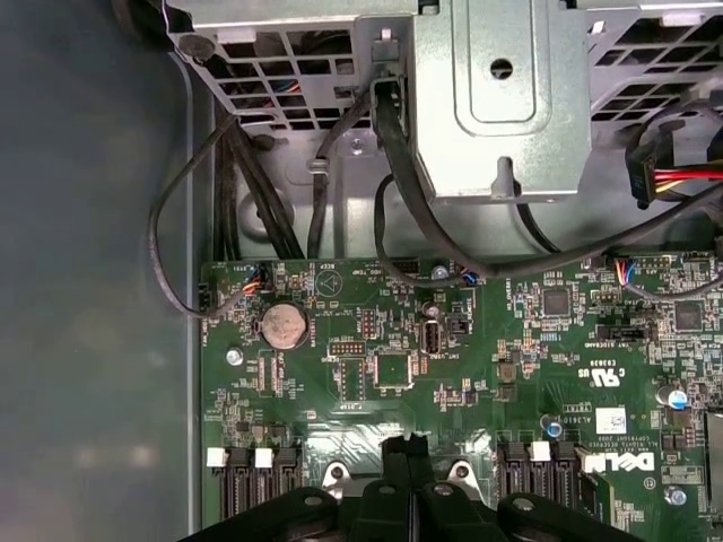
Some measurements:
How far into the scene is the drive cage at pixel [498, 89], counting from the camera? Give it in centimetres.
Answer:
Approx. 12.4 centimetres.
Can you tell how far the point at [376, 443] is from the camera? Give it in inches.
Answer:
Approx. 7.9 inches.
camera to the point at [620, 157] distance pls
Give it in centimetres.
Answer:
Approx. 21.5 centimetres.
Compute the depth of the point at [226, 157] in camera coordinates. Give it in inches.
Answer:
Approx. 8.6 inches.
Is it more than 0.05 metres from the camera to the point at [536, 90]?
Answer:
Yes.
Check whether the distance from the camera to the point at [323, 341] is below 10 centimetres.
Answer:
No.
